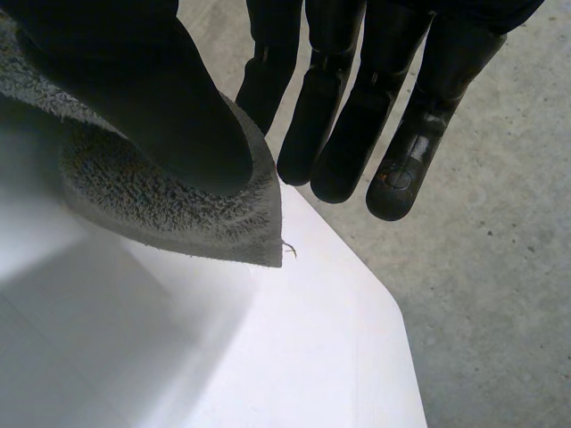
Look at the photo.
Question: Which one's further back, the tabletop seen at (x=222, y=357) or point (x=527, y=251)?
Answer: Point (x=527, y=251).

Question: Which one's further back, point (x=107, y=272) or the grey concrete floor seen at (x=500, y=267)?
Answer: The grey concrete floor seen at (x=500, y=267).

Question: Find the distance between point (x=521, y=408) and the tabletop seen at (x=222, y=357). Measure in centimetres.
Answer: 75.1 centimetres.

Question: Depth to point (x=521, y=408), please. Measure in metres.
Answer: 0.686 metres.

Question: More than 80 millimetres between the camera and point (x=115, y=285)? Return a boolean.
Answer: True

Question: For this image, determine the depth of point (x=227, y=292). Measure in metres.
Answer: 0.273 metres.

